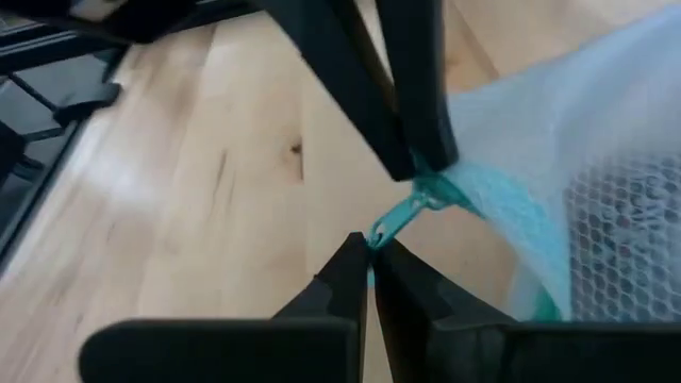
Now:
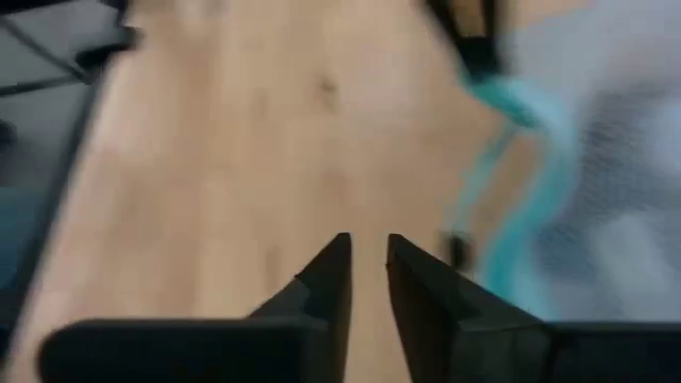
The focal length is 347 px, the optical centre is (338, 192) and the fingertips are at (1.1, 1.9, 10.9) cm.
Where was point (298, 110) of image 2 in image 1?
[261, 170]
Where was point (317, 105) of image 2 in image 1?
[282, 167]
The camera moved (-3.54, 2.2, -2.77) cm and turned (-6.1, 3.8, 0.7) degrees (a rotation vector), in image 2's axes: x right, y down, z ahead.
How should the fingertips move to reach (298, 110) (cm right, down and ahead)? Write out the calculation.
Match in image 1: (261, 170)
Lens distortion: small
With the camera's turn undone = (261, 170) rotated by (6.1, -3.8, -0.7) degrees = (235, 133)
Parallax in x = 235 - 298 = -63 px
Pixels from centre = 235 - 338 = -103 px
Depth = (focal length · move right - pixels from centre · move ahead) / parallax = (347 · (-3.54) - (-103) · (-2.77)) / (-63) = (-1228.38 - 285.31) / (-63) = -1513.69 / (-63) = 24.0 cm
Right of the camera = (x - centre x) · depth / focal length = (298 - 338) · 24.0 / 347 = -2.8 cm
Down from the camera = (y - centre y) · depth / focal length = (110 - 192) · 24.0 / 347 = -5.7 cm
From the fingertips = (right, down, depth) - fingertips = (-2.8, -5.7, 24.0) - (1.1, 1.9, 10.9) = (-3.9, -7.6, 13.1) cm
Is that point where the fingertips would close? no
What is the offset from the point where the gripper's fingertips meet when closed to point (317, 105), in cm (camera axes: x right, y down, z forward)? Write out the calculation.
Match in image 1: (282, 167)
Lens distortion: small
With the camera's turn undone = (282, 167) rotated by (6.1, -3.8, -0.7) degrees = (257, 130)
Parallax in x = 257 - 317 = -60 px
Pixels from centre = 257 - 338 = -81 px
Depth = (focal length · move right - pixels from centre · move ahead) / parallax = (347 · (-3.54) - (-81) · (-2.77)) / (-60) = (-1228.38 - 224.37) / (-60) = -1452.75 / (-60) = 24.2 cm
Right of the camera = (x - centre x) · depth / focal length = (317 - 338) · 24.2 / 347 = -1.5 cm
Down from the camera = (y - centre y) · depth / focal length = (105 - 192) · 24.2 / 347 = -6.1 cm
From the fingertips = (right, down, depth) - fingertips = (-1.5, -6.1, 24.2) - (1.1, 1.9, 10.9) = (-2.6, -8.0, 13.3) cm
Is that point where the fingertips would close? no
